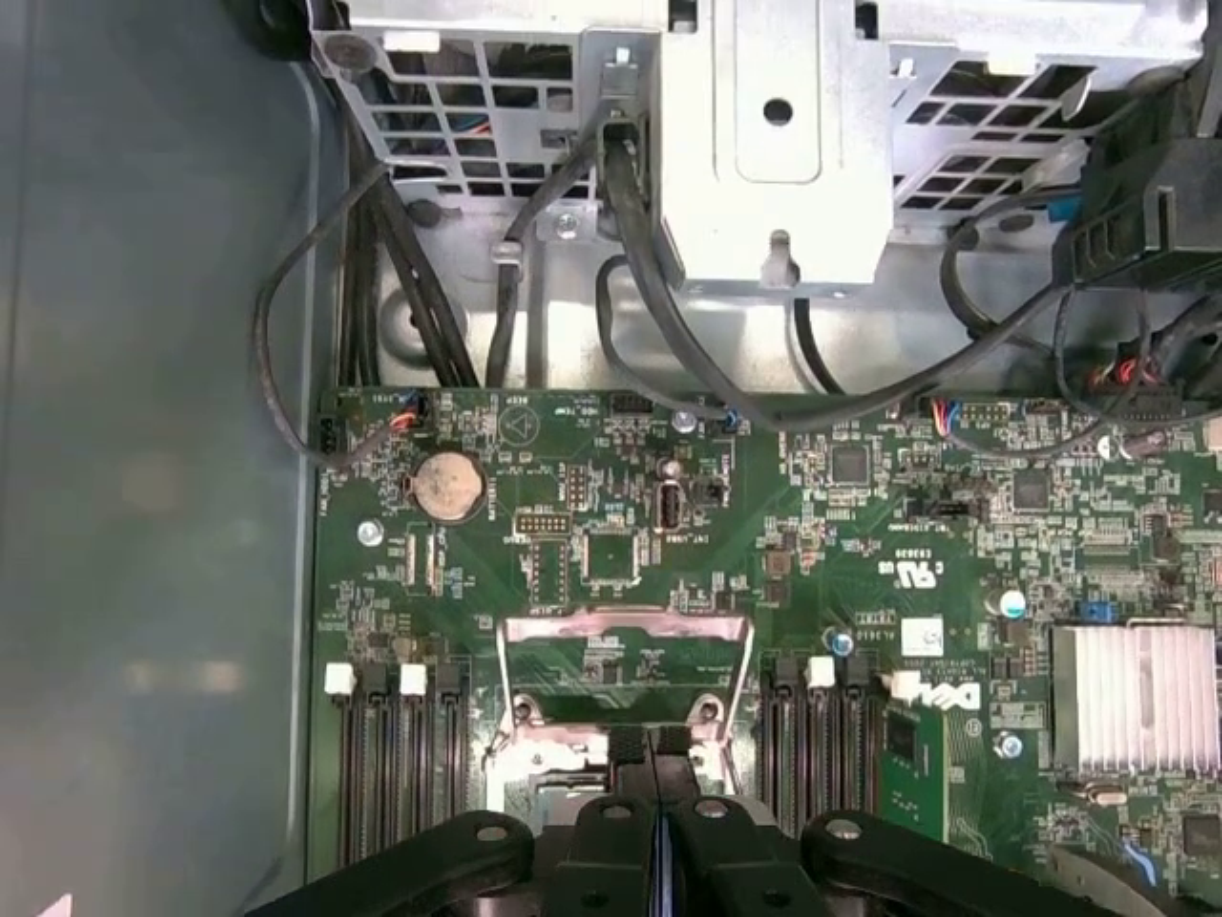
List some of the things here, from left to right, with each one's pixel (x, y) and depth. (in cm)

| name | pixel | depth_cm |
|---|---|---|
| black cable | [272, 396] | 18.9 |
| black memory slot | [348, 713] | 21.9 |
| black memory slot | [388, 732] | 22.1 |
| black memory slot | [421, 774] | 22.1 |
| black memory slot | [455, 707] | 22.0 |
| black cable | [583, 157] | 20.5 |
| black cable | [623, 193] | 16.5 |
| black cable | [802, 318] | 24.0 |
| black memory slot | [820, 786] | 22.4 |
| black memory slot | [852, 732] | 22.5 |
| black cable | [959, 302] | 22.6 |
| green motherboard | [1005, 661] | 23.2 |
| silver heatsink | [1138, 698] | 22.4 |

